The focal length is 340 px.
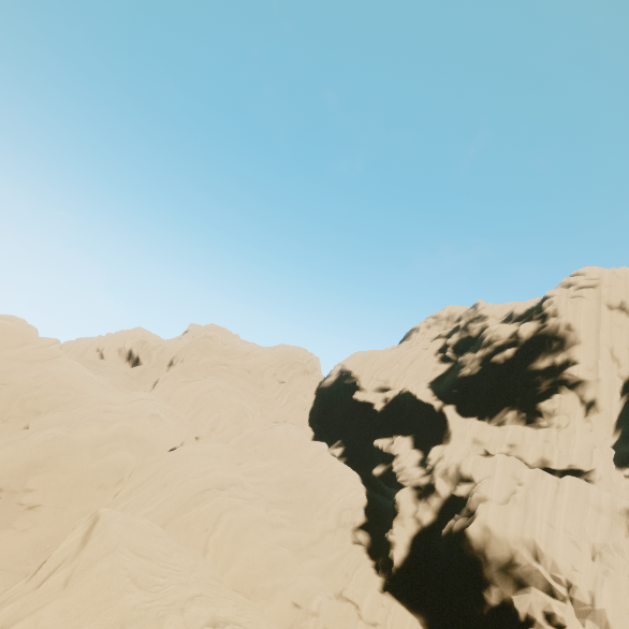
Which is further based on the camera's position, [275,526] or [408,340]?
[408,340]

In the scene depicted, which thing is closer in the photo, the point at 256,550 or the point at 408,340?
the point at 256,550

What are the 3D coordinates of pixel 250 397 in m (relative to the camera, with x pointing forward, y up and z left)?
(44.61, -10.92, 8.22)

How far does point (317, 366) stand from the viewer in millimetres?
56316

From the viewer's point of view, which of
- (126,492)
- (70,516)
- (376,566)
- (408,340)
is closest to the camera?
(70,516)

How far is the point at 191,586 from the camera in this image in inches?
265

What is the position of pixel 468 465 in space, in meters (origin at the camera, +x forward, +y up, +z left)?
(26.00, -11.60, -11.80)

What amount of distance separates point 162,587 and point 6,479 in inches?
877

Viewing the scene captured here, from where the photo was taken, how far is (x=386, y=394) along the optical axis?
42354mm

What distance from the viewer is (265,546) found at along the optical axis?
2442 cm

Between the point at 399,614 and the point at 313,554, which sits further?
the point at 313,554

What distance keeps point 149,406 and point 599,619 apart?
3270 centimetres

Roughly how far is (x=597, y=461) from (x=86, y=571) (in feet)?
97.6

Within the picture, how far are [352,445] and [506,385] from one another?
64.1ft

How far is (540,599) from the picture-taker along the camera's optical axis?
64.8 ft

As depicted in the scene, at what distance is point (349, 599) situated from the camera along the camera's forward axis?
2440 centimetres

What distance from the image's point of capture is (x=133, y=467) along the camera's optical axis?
25.8 meters

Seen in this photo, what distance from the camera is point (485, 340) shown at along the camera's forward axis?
112 feet

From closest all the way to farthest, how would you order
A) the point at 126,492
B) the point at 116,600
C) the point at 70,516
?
the point at 116,600 → the point at 70,516 → the point at 126,492

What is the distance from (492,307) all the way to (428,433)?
1969cm

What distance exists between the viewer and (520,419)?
2881 centimetres

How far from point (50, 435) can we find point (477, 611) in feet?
99.5

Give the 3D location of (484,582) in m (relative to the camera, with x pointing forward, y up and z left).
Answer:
(21.72, -17.18, -10.90)
